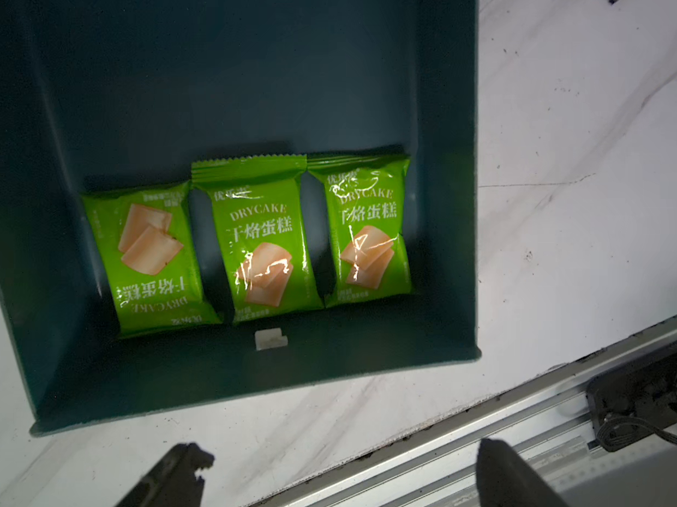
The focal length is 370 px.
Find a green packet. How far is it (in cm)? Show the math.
Position in the image: (251, 186)
Opposite edges: (248, 158), (264, 316)
Size in pixels = sqrt((264 - 248)^2 + (316 - 158)^2) = 159 px
Real size: about 9.4 cm
Depth = focal length * real size / size in pixels = 370 * 9.4 / 159 = 21.9 cm
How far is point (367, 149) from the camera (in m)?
0.241
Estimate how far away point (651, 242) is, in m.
0.307
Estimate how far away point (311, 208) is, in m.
0.239
